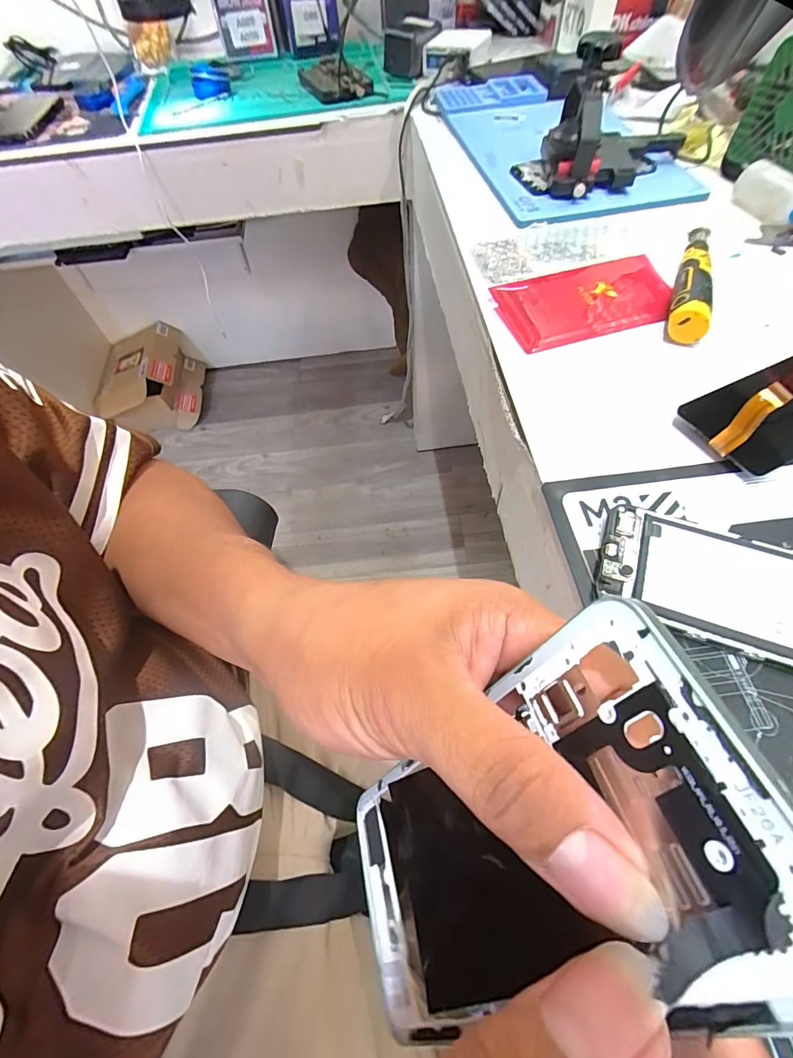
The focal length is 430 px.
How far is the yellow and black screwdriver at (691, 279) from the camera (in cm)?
38.1
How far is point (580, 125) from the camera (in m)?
0.417
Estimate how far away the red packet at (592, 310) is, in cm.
39.0
